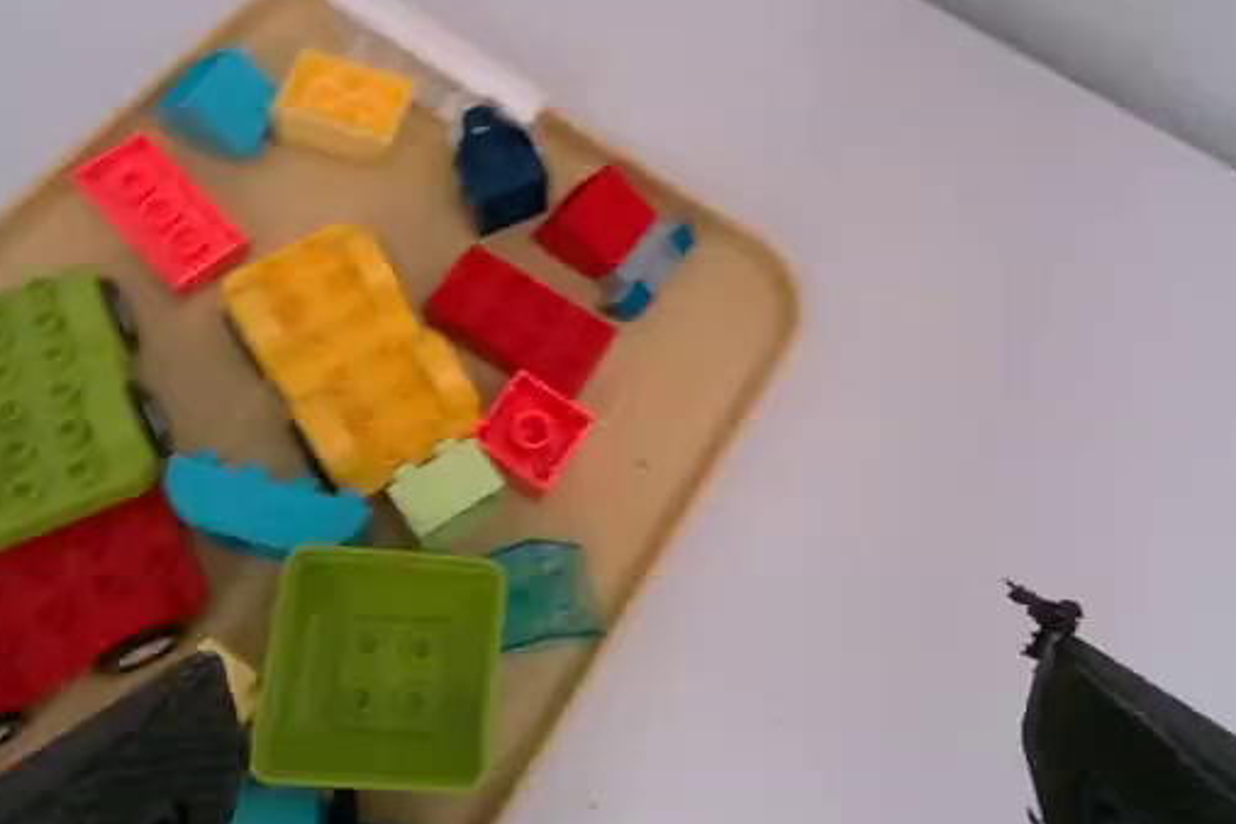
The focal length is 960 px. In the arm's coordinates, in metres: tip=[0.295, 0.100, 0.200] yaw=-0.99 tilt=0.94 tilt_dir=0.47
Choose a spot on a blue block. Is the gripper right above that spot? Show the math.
Blue block: at (220, 101)
Where the gripper would land: (520, 795)
Error right in the image ~ -0.128 m
Error up in the image ~ 0.238 m
Image right, in the arm's axes = (cos(yaw), sin(yaw)) = (cos(-0.99), sin(-0.99)) = (0.549, -0.836)
Image up, in the arm's axes = (-sin(yaw), cos(yaw)) = (0.836, 0.549)
Move = error right * image right + error up * image up = -0.128 * (0.549, -0.836) + 0.238 * (0.836, 0.549) = (0.129, 0.238) m
New position = tip + move = (0.295, 0.100) + (0.129, 0.238) = (0.424, 0.338) m
Length of the move = sqrt(0.129**2 + 0.238**2) = 0.271 m
Lined up (within 0.02 m)? 0.271 >= 0.02, so no
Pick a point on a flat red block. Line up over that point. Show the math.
Flat red block: at (522, 315)
Where the gripper would land: (520, 795)
Error right in the image ~ -0.008 m
Error up in the image ~ 0.159 m
Image right, in the arm's axes = (cos(yaw), sin(yaw)) = (cos(-0.99), sin(-0.99)) = (0.549, -0.836)
Image up, in the arm's axes = (-sin(yaw), cos(yaw)) = (0.836, 0.549)
Move = error right * image right + error up * image up = -0.008 * (0.549, -0.836) + 0.159 * (0.836, 0.549) = (0.129, 0.094) m
New position = tip + move = (0.295, 0.100) + (0.129, 0.094) = (0.424, 0.194) m
Length of the move = sqrt(0.129**2 + 0.094**2) = 0.160 m
Already lined up (within 0.02 m)? 0.160 >= 0.02, so no
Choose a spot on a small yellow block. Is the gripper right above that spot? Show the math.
Small yellow block: at (340, 106)
Where the gripper would land: (520, 795)
Error right in the image ~ -0.085 m
Error up in the image ~ 0.245 m
Image right, in the arm's axes = (cos(yaw), sin(yaw)) = (cos(-0.99), sin(-0.99)) = (0.549, -0.836)
Image up, in the arm's axes = (-sin(yaw), cos(yaw)) = (0.836, 0.549)
Move = error right * image right + error up * image up = -0.085 * (0.549, -0.836) + 0.245 * (0.836, 0.549) = (0.158, 0.206) m
New position = tip + move = (0.295, 0.100) + (0.158, 0.206) = (0.453, 0.306) m
Length of the move = sqrt(0.158**2 + 0.206**2) = 0.260 m
Lined up (within 0.02 m)? 0.260 >= 0.02, so no
